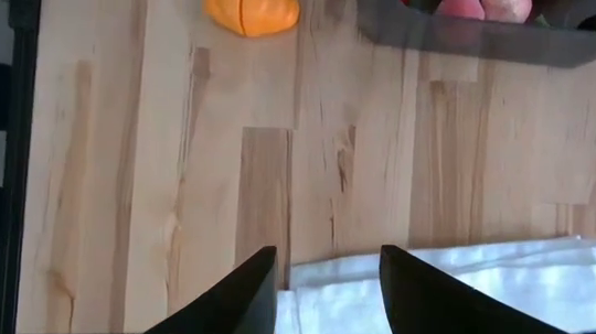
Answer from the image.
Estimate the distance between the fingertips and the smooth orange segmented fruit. ~217 mm
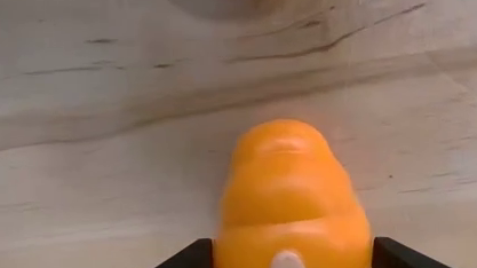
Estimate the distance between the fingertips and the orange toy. ~23 mm
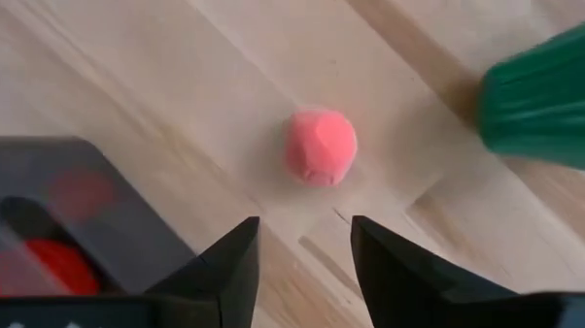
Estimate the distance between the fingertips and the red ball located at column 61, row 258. ~117 mm
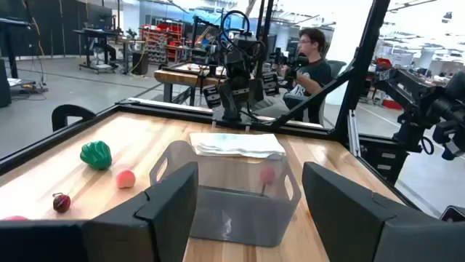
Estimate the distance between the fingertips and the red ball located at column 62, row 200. ~329 mm
